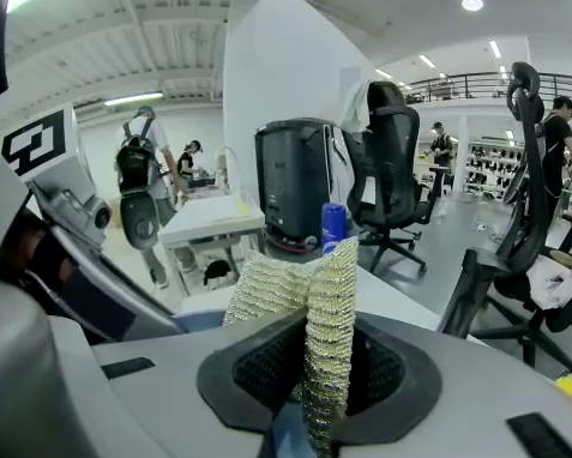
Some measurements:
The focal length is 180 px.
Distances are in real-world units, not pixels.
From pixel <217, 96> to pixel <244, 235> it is 4.17 m.
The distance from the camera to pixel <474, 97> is 2.48 m.
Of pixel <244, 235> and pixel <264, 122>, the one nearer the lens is pixel <244, 235>.
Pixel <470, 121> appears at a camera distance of 2.79 m.
